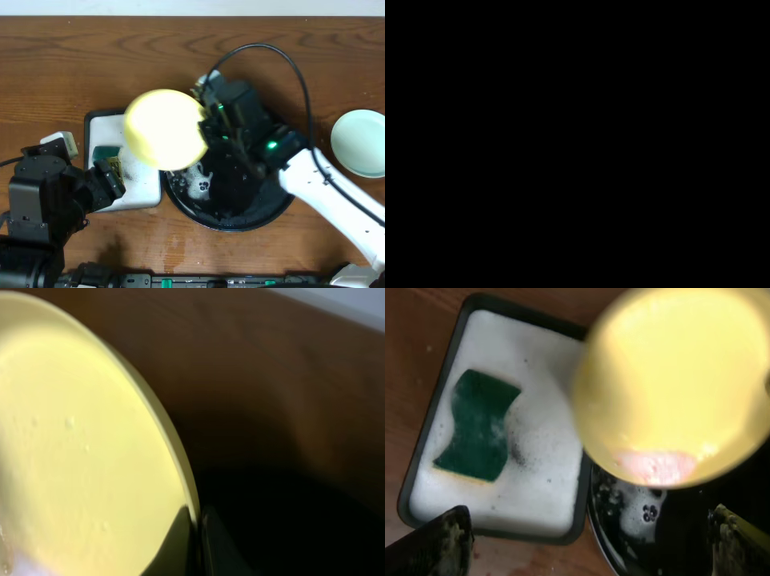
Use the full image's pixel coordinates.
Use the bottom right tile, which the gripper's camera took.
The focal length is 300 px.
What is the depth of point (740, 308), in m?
0.220
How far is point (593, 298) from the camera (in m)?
0.459
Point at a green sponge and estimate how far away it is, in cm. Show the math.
Position in the image: (481, 426)
Edge pixels: (466, 474), (493, 377)
Span in the image = sqrt((493 - 466)^2 + (474 - 377)^2) = 101 px
True span ≈ 11.1 cm
Distance = focal length * true span / span in the image = 300 * 11.1 / 101 = 33.0 cm
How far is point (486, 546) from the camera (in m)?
0.328
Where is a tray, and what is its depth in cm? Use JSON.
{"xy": [552, 462], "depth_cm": 36.3}
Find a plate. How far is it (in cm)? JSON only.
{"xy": [685, 371], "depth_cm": 23.8}
